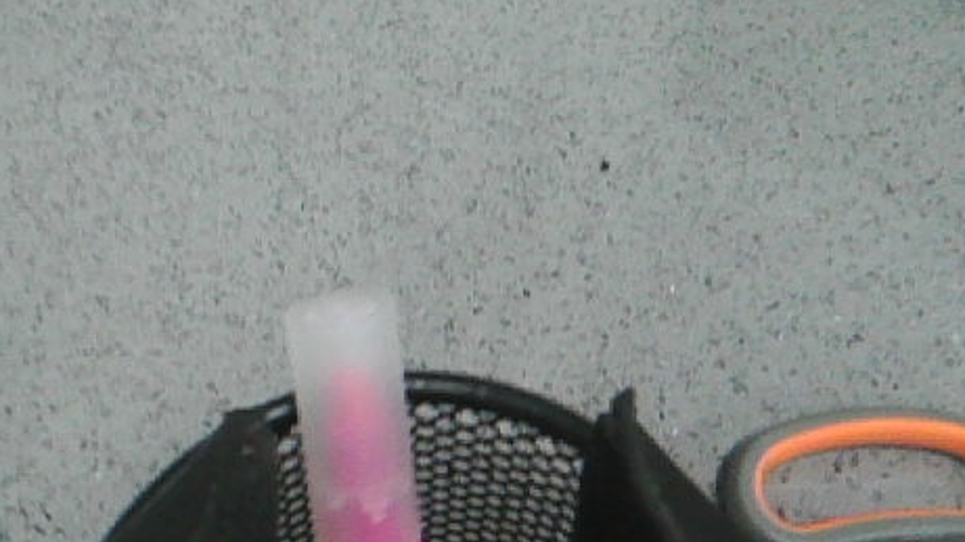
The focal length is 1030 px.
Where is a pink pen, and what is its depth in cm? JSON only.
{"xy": [342, 335], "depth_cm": 14.1}
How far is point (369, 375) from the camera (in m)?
0.142
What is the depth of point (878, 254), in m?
0.306
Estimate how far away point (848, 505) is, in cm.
25.1
